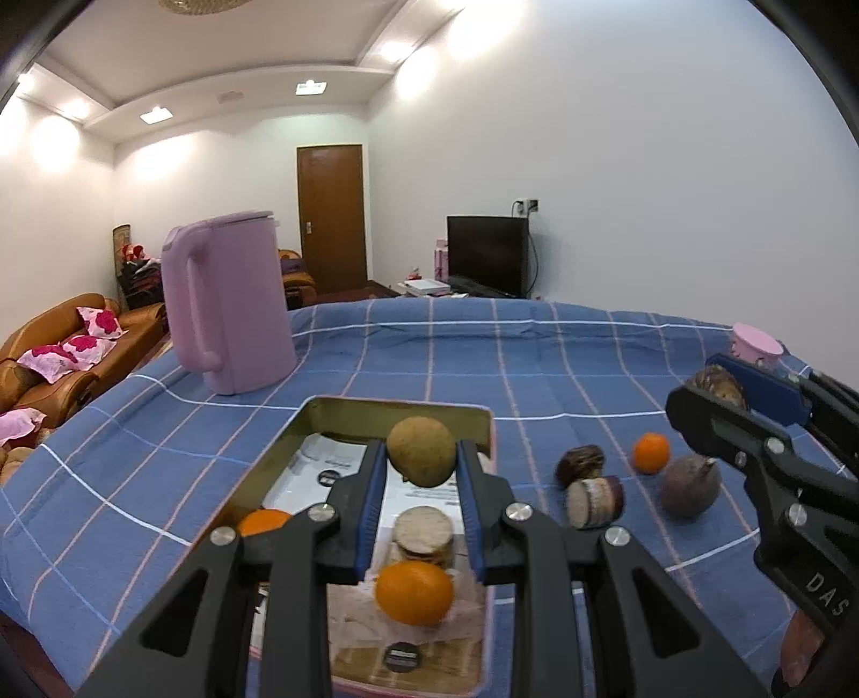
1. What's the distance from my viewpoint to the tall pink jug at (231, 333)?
Depth: 33.4 centimetres.
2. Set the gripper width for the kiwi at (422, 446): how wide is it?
About 2.3 centimetres, judging by the image.
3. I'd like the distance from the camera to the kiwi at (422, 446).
10.9 centimetres or so.
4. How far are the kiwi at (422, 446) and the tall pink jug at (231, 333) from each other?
Just about 32.1 centimetres.
